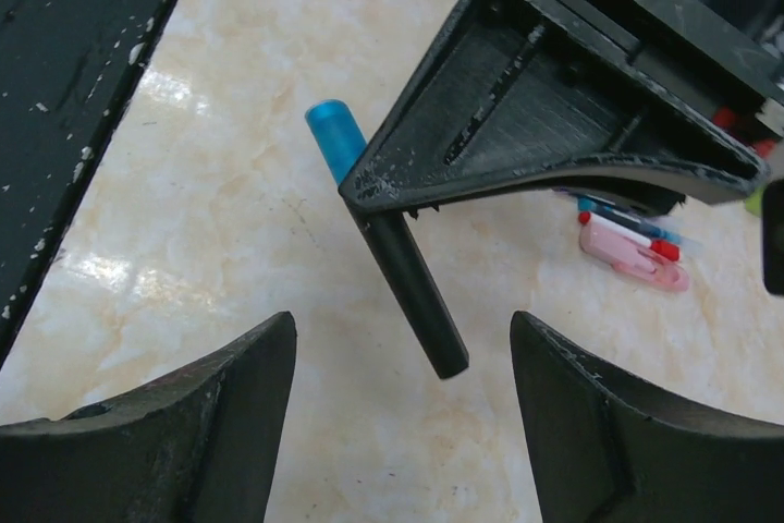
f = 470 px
How far is the fingertip position from the pink highlighter, in inches? No need to be exact. Number only.
10
How deep is the blue cap at (329, 119) relative to the fingertips, in the gripper's pointing direction, in inches? No need to be exact. Number only.
2
Right or left: which way to slide the gripper toward the blue cap at (329, 119)?
left
